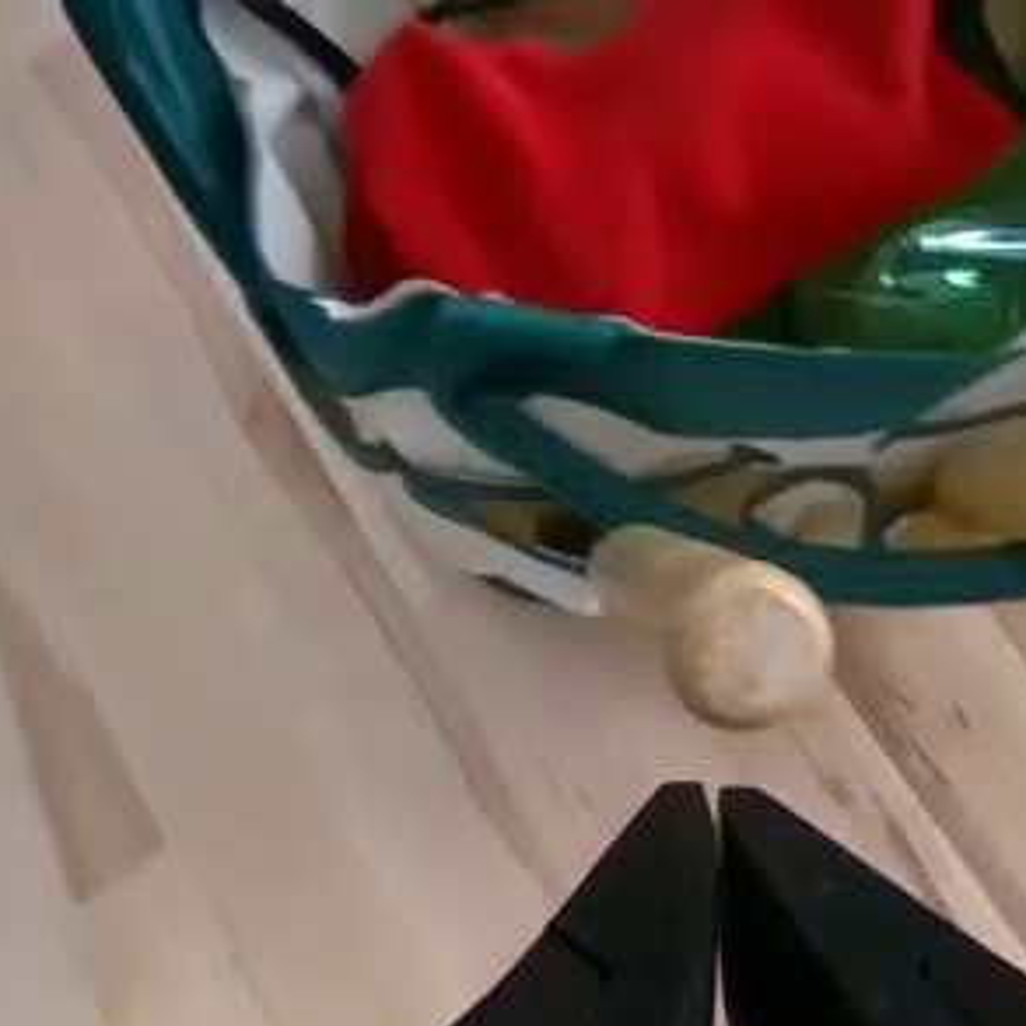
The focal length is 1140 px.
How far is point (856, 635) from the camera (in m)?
0.310
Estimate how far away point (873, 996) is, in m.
0.066
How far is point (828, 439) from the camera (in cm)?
19.3
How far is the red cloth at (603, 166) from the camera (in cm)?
22.0
